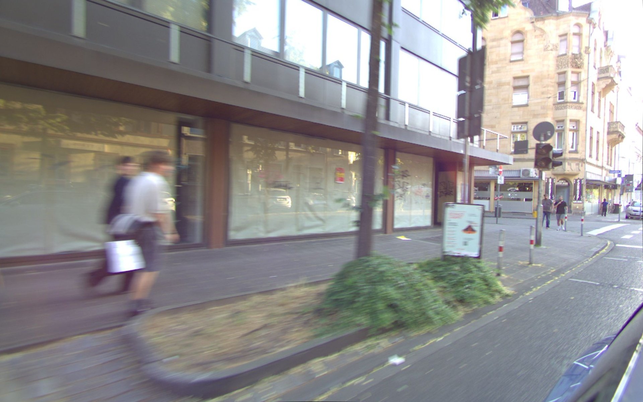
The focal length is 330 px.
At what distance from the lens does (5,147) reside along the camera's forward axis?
5.12 m

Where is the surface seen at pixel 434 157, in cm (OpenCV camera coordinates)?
(456, -149, 1290)

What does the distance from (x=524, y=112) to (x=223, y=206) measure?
97.3ft

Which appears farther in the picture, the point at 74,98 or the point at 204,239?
the point at 204,239

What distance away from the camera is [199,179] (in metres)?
7.27

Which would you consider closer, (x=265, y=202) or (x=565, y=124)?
(x=265, y=202)

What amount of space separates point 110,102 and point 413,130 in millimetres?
9208

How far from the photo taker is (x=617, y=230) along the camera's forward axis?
15691 millimetres

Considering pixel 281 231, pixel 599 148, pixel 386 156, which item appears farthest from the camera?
pixel 599 148

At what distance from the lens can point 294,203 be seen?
869 cm

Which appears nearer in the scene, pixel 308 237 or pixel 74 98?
pixel 74 98

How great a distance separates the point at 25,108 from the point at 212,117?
3043 millimetres

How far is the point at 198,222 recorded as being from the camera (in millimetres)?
7314

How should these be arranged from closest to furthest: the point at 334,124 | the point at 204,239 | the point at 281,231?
the point at 204,239, the point at 334,124, the point at 281,231

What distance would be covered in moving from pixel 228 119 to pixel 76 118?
2.75 metres

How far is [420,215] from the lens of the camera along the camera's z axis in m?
12.4

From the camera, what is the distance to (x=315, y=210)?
30.0 feet

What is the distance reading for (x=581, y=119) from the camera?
27150mm

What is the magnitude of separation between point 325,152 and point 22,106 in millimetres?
6360

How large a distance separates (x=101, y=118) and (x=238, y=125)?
2.65 m

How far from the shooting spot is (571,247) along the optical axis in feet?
32.1

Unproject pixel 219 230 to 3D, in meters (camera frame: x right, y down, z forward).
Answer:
(-2.14, 0.71, 7.28)

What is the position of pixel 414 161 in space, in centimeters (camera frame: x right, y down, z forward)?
(355, -125, 1210)
